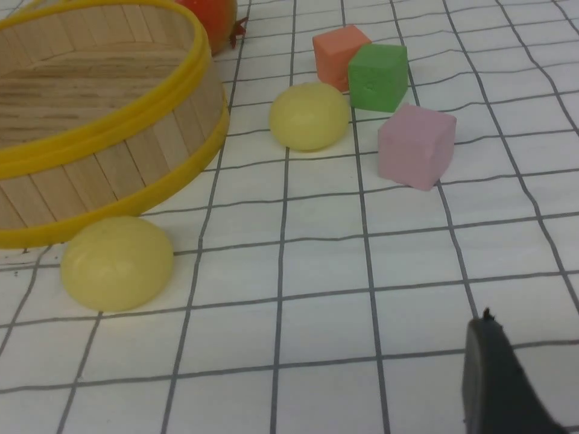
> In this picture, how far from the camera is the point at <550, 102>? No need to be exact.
36 cm
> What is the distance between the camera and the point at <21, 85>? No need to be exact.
45 cm
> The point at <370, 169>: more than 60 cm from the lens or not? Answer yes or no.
No
